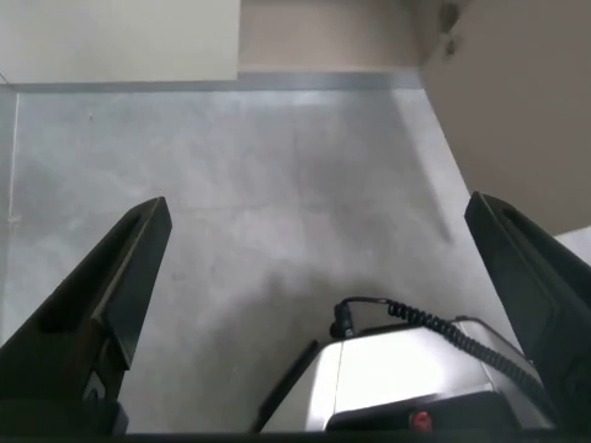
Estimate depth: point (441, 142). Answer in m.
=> Around 0.892 m.
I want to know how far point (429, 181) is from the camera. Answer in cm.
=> Around 86.7 cm.
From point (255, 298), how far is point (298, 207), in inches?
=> Around 7.8 in.
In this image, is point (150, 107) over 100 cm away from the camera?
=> Nope.
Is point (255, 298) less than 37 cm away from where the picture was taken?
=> Nope.
